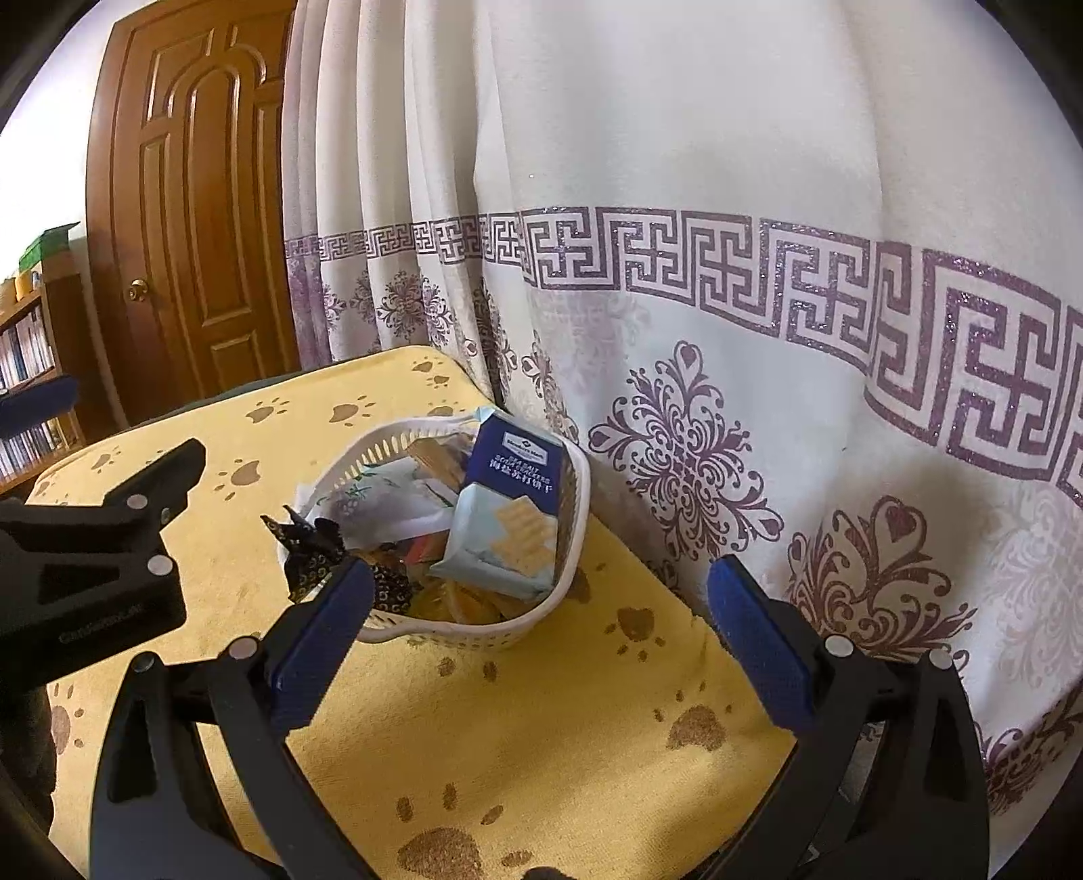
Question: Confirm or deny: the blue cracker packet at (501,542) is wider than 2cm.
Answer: yes

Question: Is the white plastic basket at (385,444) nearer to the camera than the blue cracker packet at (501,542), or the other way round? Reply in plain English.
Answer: Depth-wise, of the blue cracker packet at (501,542) and the white plastic basket at (385,444), the nearer is the blue cracker packet.

